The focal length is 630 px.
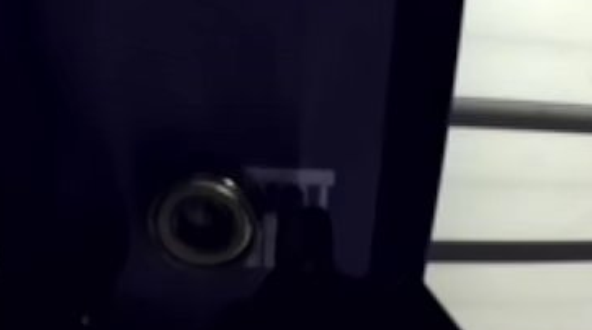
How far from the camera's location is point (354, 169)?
180mm

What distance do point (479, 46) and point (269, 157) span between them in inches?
2.68

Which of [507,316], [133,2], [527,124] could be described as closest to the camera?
[133,2]

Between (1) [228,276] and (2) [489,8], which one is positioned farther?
(1) [228,276]

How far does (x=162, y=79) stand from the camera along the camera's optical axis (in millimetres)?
170

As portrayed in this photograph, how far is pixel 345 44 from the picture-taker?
164 mm

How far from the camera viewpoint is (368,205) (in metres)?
0.185

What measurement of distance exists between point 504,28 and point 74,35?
0.121m

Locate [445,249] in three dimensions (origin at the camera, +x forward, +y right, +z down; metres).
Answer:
(0.205, 0.050, 0.028)

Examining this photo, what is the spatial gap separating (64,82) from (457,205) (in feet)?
0.410

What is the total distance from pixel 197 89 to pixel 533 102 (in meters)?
0.100

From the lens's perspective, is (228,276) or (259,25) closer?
(259,25)

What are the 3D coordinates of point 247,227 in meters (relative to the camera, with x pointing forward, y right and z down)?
(0.180, -0.014, 0.018)

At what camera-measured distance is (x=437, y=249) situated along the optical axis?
0.205m

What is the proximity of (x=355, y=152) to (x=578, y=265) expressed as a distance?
9.7 cm

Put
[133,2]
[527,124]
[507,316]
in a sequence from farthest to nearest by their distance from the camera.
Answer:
[507,316], [527,124], [133,2]

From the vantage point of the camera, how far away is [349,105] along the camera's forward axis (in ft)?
0.563

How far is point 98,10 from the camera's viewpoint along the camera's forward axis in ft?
0.529

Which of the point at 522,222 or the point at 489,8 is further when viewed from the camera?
the point at 522,222

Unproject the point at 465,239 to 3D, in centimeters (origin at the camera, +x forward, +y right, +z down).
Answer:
(20.3, 5.6, 2.5)

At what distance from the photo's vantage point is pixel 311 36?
163 mm

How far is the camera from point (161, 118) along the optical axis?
17.5 cm
